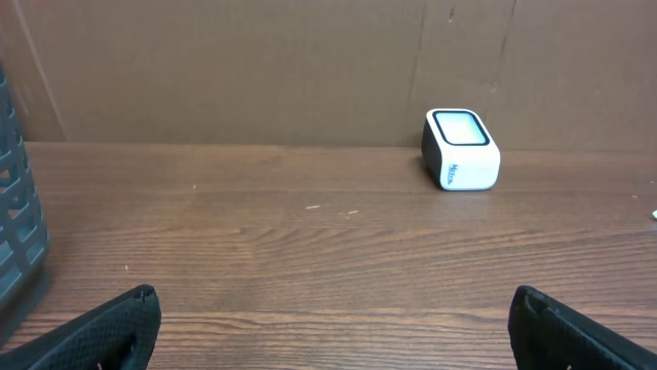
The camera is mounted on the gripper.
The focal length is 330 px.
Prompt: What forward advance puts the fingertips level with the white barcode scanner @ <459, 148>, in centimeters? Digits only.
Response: 38.4

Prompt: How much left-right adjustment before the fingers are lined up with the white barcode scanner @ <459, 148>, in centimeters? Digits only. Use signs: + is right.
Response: +18.5

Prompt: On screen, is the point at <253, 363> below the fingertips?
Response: yes

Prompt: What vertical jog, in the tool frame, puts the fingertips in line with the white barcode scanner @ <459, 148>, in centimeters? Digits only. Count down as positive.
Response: +9.0

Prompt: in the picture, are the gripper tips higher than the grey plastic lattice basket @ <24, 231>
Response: no

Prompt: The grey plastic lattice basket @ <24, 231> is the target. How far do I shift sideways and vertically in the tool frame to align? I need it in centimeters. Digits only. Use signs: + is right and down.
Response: (-24.9, +7.9)

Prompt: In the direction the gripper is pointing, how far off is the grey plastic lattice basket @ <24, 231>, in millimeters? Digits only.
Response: 153

